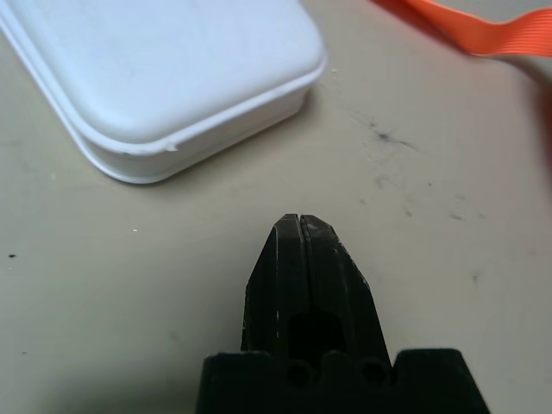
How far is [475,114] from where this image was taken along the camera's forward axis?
7.04 inches

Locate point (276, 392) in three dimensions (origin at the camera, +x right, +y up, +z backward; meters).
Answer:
(0.002, -0.031, -0.056)

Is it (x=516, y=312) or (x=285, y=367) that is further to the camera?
(x=516, y=312)

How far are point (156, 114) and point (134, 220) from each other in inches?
1.39

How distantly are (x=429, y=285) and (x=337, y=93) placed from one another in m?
0.092

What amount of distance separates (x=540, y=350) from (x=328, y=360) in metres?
0.140

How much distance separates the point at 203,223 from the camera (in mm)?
114

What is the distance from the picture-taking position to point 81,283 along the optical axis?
9.7 centimetres

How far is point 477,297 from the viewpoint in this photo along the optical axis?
14.2 centimetres

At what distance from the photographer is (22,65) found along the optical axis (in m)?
0.113

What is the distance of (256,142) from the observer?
0.427ft

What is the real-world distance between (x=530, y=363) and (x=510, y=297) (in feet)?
0.089

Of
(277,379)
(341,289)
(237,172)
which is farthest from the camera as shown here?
(237,172)

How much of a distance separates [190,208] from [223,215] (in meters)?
0.012

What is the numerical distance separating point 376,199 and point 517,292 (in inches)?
3.21

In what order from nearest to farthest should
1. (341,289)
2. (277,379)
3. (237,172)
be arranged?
(277,379), (341,289), (237,172)

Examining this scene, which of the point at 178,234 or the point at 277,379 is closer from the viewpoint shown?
the point at 277,379

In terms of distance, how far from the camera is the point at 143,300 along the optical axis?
101 millimetres

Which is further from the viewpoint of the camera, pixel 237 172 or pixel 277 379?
pixel 237 172

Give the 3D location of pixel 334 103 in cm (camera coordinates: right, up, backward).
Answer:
(3.0, 4.5, -15.0)

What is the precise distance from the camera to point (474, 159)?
0.168 metres

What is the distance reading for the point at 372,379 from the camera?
0.204ft

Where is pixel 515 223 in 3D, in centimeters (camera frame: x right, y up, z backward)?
(12.3, -0.9, -16.4)
